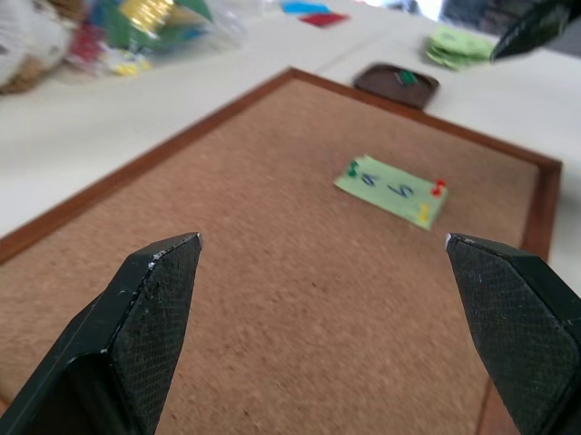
### How far are the green pin at column 408, row 78 and the dark brown tray at column 372, row 86 from each other?
5.2 cm

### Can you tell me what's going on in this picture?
A gripper's two dark fingers reach over a wood-framed corkboard with a light green note pinned to it, while a small dark tray and some colourful bags sit on the white table around it.

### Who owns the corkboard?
I can't tell from the photo who owns the corkboard.

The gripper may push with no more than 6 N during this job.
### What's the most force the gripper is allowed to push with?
No more than 6 N.

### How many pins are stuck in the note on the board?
There are three pins in the note.

